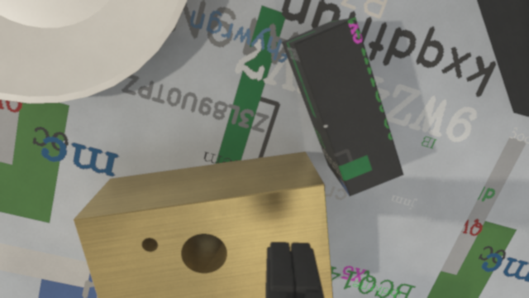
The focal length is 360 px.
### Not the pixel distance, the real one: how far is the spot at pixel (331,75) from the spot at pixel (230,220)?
Approximately 76 mm

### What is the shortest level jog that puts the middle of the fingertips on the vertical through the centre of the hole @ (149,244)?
Approximately 58 mm

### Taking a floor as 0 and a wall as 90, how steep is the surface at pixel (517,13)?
Approximately 90°

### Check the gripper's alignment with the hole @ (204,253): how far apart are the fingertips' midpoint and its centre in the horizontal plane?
Approximately 36 mm

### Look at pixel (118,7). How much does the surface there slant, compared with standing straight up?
Approximately 62°

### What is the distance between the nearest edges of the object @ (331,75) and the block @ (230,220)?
Approximately 9 mm

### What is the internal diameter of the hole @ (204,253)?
Approximately 21 mm

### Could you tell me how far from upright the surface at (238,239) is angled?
Approximately 90°

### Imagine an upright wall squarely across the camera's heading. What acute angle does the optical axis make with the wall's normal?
Approximately 72°

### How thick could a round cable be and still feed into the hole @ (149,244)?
Approximately 7 mm

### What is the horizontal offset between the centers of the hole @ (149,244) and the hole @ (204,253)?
Approximately 24 mm

